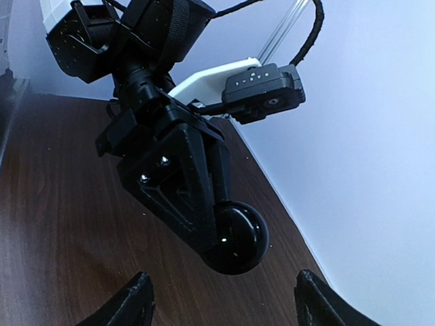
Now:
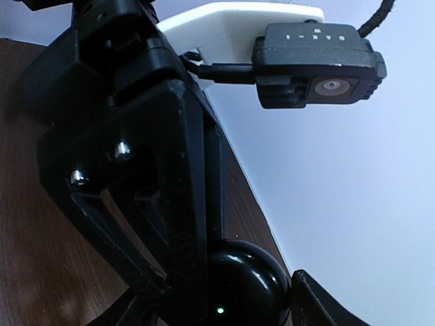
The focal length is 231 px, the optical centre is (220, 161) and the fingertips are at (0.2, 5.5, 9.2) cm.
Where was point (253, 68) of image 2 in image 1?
[224, 105]
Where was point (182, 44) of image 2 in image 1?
[186, 99]
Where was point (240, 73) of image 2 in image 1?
[219, 109]
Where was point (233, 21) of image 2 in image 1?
[210, 80]
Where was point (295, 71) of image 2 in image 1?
[245, 102]
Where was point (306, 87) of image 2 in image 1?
[259, 107]
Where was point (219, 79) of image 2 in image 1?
[211, 114]
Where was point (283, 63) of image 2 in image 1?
[236, 100]
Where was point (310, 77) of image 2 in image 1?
[256, 102]
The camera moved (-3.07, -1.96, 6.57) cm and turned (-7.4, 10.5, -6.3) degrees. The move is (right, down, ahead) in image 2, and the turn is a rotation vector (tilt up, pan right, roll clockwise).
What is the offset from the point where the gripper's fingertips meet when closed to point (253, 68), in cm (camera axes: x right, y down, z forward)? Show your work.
In image 1: (224, 105)
Lens distortion: small
With the camera's turn undone = (224, 105) rotated by (7.4, -10.5, 6.3) degrees = (189, 70)
Disparity in x = 189 - 253 = -64 px
Pixels from centre = 189 - 220 = -31 px
Depth = (focal length * move right - pixels from centre * move ahead) / disparity = (231 * (-3.07) - (-31) * 6.57) / (-64) = (-709.17 - (-203.67)) / (-64) = -505.5 / (-64) = 7.9 cm
Right of the camera ~ 1.2 cm
Down from the camera ~ -3.4 cm
Offset = (right, down, depth) - fingertips = (1.2, -3.4, 7.9) - (0.2, 5.5, 9.2) = (1.0, -8.9, -1.3) cm
Would closing now pinch that exact spot? no
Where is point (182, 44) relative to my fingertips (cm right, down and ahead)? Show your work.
In image 1: (186, 99)
Lens distortion: too large to triangulate
Estimated depth ~ 8.5 cm
Right of the camera ~ -1.6 cm
Down from the camera ~ -4.8 cm
Offset = (right, down, depth) - fingertips = (-1.6, -4.8, 8.5) - (0.2, 5.5, 9.2) = (-1.8, -10.3, -0.7) cm
Would closing now pinch that exact spot? no
